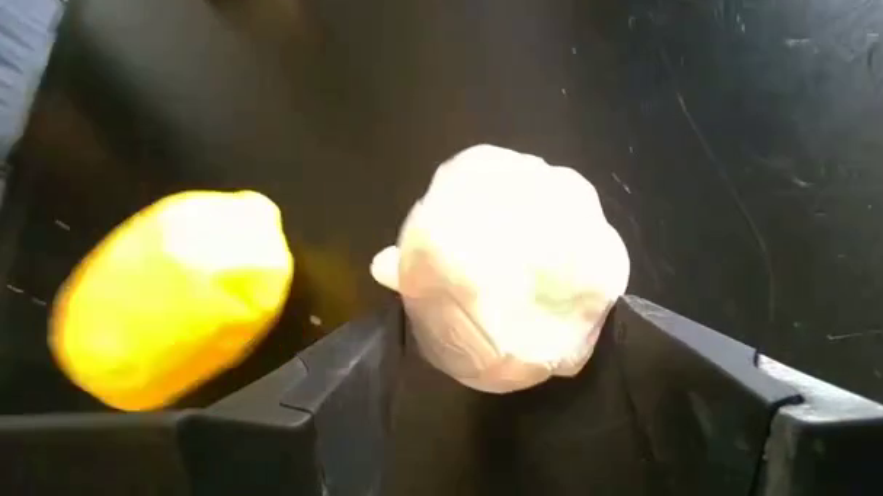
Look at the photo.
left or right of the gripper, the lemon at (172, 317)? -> Left
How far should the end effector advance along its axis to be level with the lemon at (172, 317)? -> ~1.7 cm
